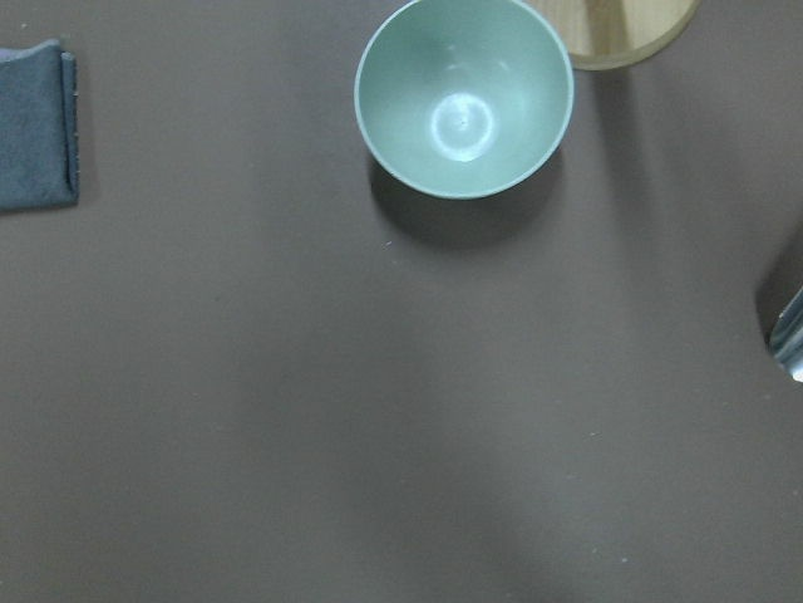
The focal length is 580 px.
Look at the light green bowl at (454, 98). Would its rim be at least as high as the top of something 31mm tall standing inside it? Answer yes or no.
yes

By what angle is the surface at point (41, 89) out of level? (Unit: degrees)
3 degrees

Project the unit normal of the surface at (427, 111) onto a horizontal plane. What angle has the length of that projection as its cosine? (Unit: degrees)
76 degrees

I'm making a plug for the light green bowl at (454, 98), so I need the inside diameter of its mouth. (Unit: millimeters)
127mm

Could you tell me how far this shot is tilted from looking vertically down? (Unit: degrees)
8 degrees

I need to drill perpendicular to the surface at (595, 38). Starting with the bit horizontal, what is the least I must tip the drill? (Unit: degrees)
89 degrees

